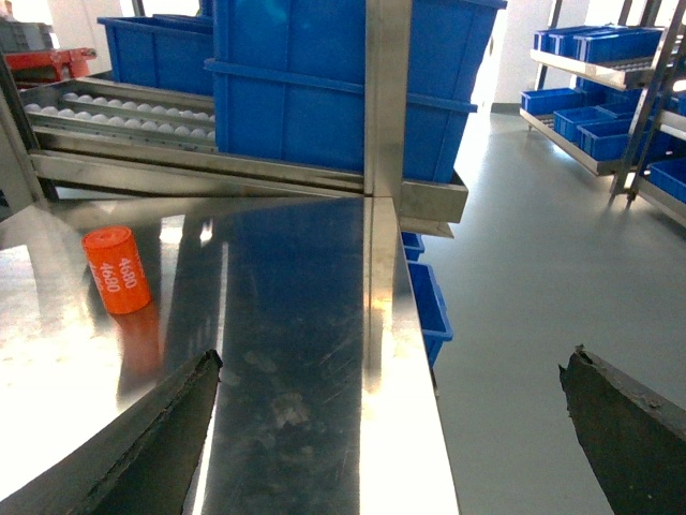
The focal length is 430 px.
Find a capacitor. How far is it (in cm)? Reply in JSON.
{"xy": [116, 270], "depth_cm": 43.3}
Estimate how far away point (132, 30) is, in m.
1.113
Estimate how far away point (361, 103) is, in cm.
75.6
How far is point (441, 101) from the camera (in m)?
0.744
